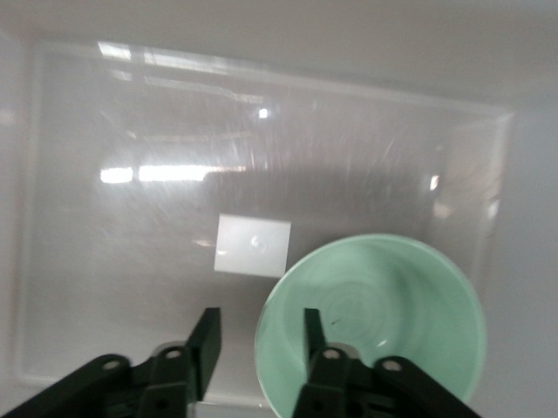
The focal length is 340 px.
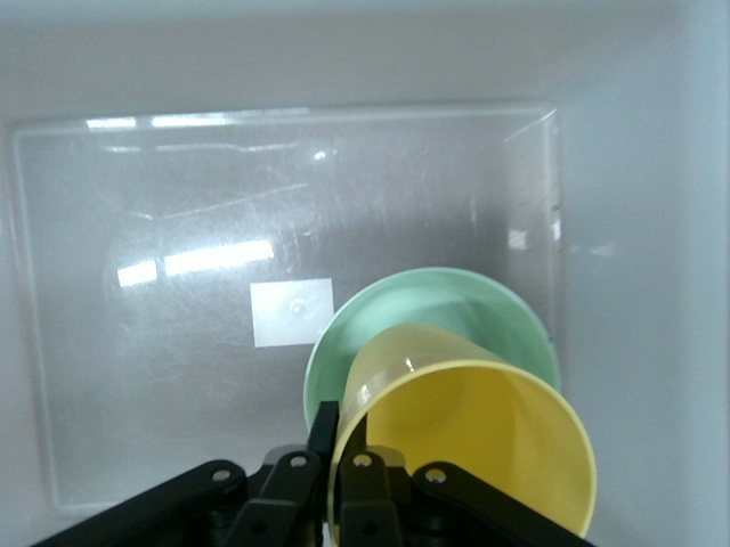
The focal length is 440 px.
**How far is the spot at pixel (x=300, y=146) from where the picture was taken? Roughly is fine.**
238 millimetres, roughly.

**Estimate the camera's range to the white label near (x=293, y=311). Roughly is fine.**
About 244 millimetres.

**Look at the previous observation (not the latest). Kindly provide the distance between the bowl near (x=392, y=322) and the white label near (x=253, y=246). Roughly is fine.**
I get 106 millimetres.

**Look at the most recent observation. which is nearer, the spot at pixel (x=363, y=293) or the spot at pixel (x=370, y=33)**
The nearer one is the spot at pixel (x=370, y=33).

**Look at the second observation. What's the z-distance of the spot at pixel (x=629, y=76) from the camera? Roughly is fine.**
Maybe 189 millimetres.

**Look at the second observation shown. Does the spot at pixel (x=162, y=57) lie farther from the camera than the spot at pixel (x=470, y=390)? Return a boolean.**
False

